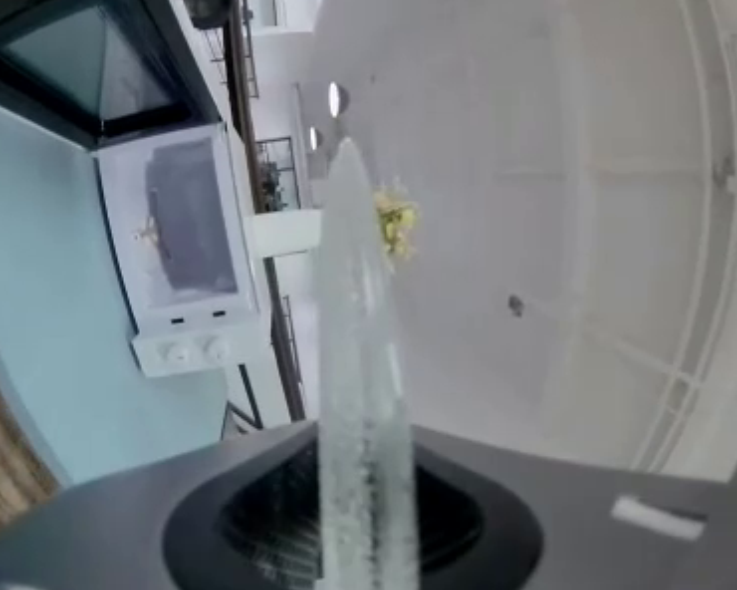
- Estimate the camera's range to the point at (x=540, y=329). (Unit: metres) Reply in plain English.
- Close to 2.99 m.
- Camera distance of the point at (x=510, y=232)? (Unit: metres) Reply in plain English.
- It's about 3.08 m away.
- I'm checking: the point at (x=281, y=10) further than 1.9 m from the camera? (yes/no)
- Yes.
- I need to know which is nearer the camera, the point at (x=568, y=260) or the point at (x=160, y=138). Reply in plain English.
- The point at (x=160, y=138) is closer.
- How much distance separates the camera from the point at (x=132, y=256)? (Unit: metres) Reply in plain English.
- About 0.42 m.
- camera to the point at (x=524, y=254) distance pls
(Unit: metres) Reply in plain English.
- Approximately 3.00 m.
